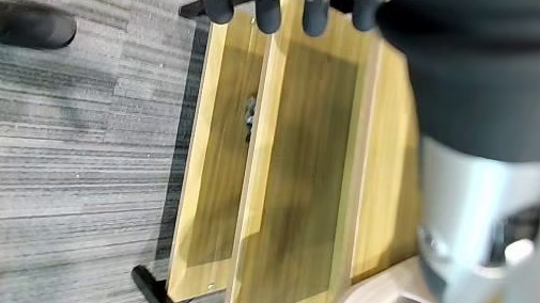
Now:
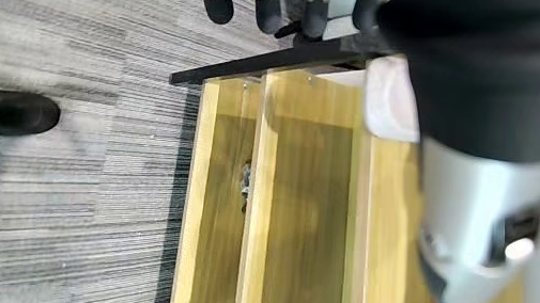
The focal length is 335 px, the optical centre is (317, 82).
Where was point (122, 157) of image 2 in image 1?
[132, 81]
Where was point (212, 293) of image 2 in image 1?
[216, 212]
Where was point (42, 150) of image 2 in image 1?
[56, 66]
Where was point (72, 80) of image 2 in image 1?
[84, 1]
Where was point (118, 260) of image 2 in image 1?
[128, 178]
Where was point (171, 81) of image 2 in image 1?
[180, 13]
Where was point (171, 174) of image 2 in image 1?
[179, 103]
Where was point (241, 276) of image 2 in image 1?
[246, 185]
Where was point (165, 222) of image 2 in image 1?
[172, 148]
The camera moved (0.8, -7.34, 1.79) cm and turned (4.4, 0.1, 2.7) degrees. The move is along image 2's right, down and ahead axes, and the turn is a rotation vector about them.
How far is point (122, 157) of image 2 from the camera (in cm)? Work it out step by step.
Same point in image 1: (132, 81)
Lens distortion: small
Corrected for the turn = (132, 81) rotated by (-4.4, -0.1, -2.7) degrees = (131, 116)
Shift in y = 116 - 157 = -41 px
Pixels from centre = 116 - 82 = 34 px
Depth = (focal length · move down - pixels from centre · move ahead) / shift = (335 · (-7.34) - 34 · 1.79) / (-41) = (-2458.9 - 60.86) / (-41) = -2519.76 / (-41) = 61.5 cm
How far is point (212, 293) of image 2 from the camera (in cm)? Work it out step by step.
Same point in image 1: (216, 212)
Lens distortion: small
Corrected for the turn = (216, 212) rotated by (-4.4, -0.1, -2.7) degrees = (219, 248)
Shift in y = 248 - 293 = -45 px
Pixels from centre = 248 - 82 = 166 px
Depth = (focal length · move down - pixels from centre · move ahead) / shift = (335 · (-7.34) - 166 · 1.79) / (-45) = (-2458.9 - 297.14) / (-45) = -2756.04 / (-45) = 61.2 cm
